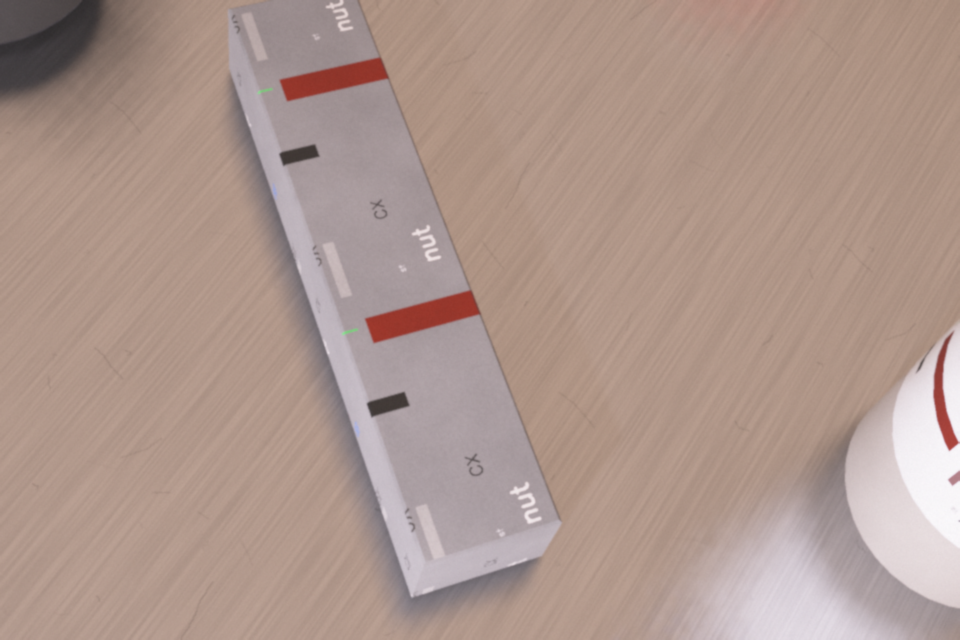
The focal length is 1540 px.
> Give me the range from the camera to the box at 389,295. Use metres.
0.451 m
> Give me the range from the camera to the surface at 435,212. Use metres.
0.465 m
> Give me the range from the camera to the surface at 250,511. Use metres.
0.454 m
> Give me the range from the camera to the surface at 507,492. Use metres.
0.430 m
> Give me the range from the camera to the surface at 866,225. Use metres.
0.525 m
> Give me the range from the camera to the surface at 431,267. Use metres.
0.457 m
> Taking 0.2 m as the threshold, is the surface at 403,438 beyond it from the camera? Yes or no?
Yes
> Tell me how far into the scene the surface at 406,524 sits, measured from the camera. Use metres.
0.426 m
